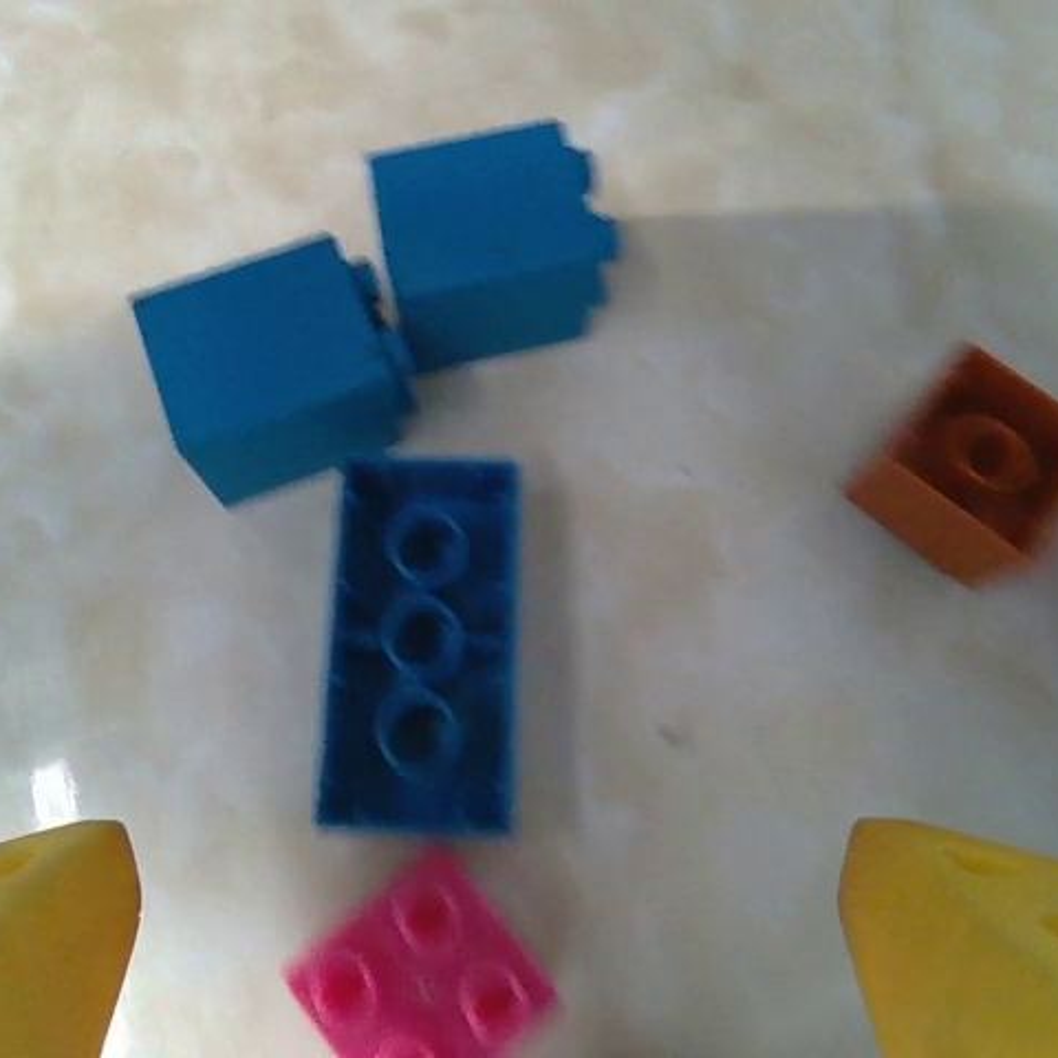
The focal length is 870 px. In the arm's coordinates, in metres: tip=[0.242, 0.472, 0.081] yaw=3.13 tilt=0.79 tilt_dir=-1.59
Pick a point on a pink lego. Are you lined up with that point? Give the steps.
Pink lego: at (424, 979)
Where the gripper would land, going straight down: (488, 857)
Gap right in the image ≈ -0.010 m
Gap up in the image ≈ -0.017 m
Image right, in the arm's axes = (cos(yaw), sin(yaw)) = (cos(3.13), sin(3.13)) = (-1.000, 0.012)
Image up, in the arm's axes = (-sin(yaw), cos(yaw)) = (-0.012, -1.000)
Move = gap right · image right + gap up · image up = -0.010 · (-1.000, 0.012) + (-0.017) · (-0.012, -1.000) = (0.010, 0.017) m
New position = tip + move = (0.242, 0.472) + (0.010, 0.017) = (0.252, 0.489) m
Distance to move = √(0.010² + 0.017²) = 0.01972 m
Lined up (within 0.02 m)? 0.01972 < 0.02, so yes
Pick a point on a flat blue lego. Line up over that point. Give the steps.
Flat blue lego: at (424, 644)
Where the gripper would land, going straight down: (488, 857)
Gap right in the image ≈ -0.010 m
Gap up in the image ≈ 0.035 m
Image right, in the arm's axes = (cos(yaw), sin(yaw)) = (cos(3.13), sin(3.13)) = (-1.000, 0.012)
Image up, in the arm's axes = (-sin(yaw), cos(yaw)) = (-0.012, -1.000)
Move = gap right · image right + gap up · image up = -0.010 · (-1.000, 0.012) + 0.035 · (-0.012, -1.000) = (0.010, -0.035) m
New position = tip + move = (0.242, 0.472) + (0.010, -0.035) = (0.252, 0.437) m
Distance to move = √(0.010² + (-0.035)²) = 0.036 m
Already lined up (within 0.02 m)? 0.036 ≥ 0.02, so no
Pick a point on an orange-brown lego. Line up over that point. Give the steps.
Orange-brown lego: at (977, 461)
Where the gripper would land, going straight down: (488, 857)
Gap right in the image ≈ 0.092 m
Gap up in the image ≈ 0.069 m
Image right, in the arm's axes = (cos(yaw), sin(yaw)) = (cos(3.13), sin(3.13)) = (-1.000, 0.012)
Image up, in the arm's axes = (-sin(yaw), cos(yaw)) = (-0.012, -1.000)
Move = gap right · image right + gap up · image up = 0.092 · (-1.000, 0.012) + 0.069 · (-0.012, -1.000) = (-0.093, -0.068) m
New position = tip + move = (0.242, 0.472) + (-0.093, -0.068) = (0.149, 0.404) m
Distance to move = √((-0.093)² + (-0.068)²) = 0.115 m
Already lined up (within 0.02 m)? 0.115 ≥ 0.02, so no
